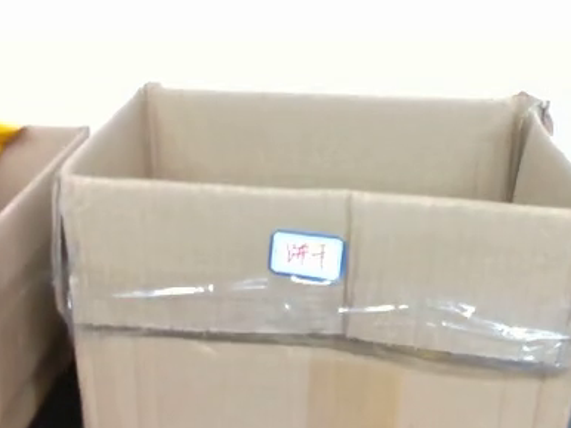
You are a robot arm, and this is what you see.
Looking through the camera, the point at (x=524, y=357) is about 471 mm away.
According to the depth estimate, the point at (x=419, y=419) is 505 mm from the camera.
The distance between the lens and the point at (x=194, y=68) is 651 mm.
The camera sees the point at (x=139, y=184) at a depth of 455 mm.
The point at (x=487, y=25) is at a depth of 617 mm.
